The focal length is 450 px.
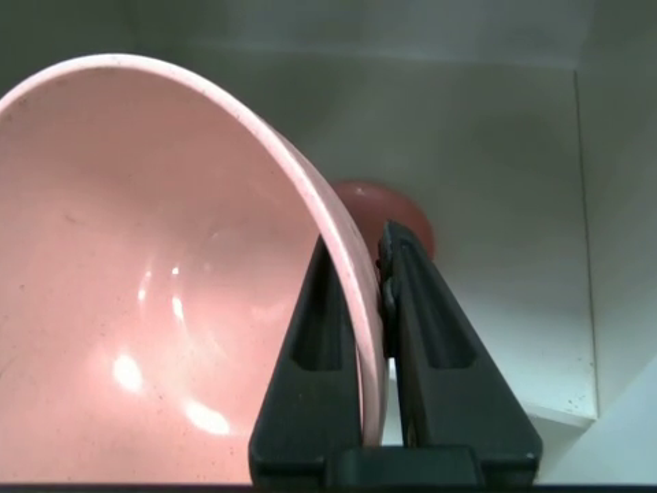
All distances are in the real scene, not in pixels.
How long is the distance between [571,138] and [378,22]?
288mm

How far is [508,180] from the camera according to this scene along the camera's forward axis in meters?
0.424

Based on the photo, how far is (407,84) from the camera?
0.548 metres

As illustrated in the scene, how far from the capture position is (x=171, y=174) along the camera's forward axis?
0.499ft

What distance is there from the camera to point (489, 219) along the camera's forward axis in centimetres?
39.6

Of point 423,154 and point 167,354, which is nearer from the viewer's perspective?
point 167,354

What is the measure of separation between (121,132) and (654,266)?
0.981 ft

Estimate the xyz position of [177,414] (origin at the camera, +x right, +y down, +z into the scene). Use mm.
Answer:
(-54, 60, 160)

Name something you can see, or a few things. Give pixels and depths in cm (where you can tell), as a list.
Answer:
- bowl [136, 315]: 16.9 cm
- red plate [397, 212]

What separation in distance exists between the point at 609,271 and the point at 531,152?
15.8 centimetres

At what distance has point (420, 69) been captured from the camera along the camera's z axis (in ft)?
1.855

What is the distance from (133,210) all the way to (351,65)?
0.499 meters

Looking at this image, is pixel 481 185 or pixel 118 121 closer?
pixel 118 121

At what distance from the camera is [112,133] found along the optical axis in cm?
13.7

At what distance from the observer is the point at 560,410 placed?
286mm

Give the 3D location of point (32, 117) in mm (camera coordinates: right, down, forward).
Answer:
(-82, -36, 124)

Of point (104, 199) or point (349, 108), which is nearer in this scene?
point (104, 199)

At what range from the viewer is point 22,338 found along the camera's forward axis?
0.152 metres
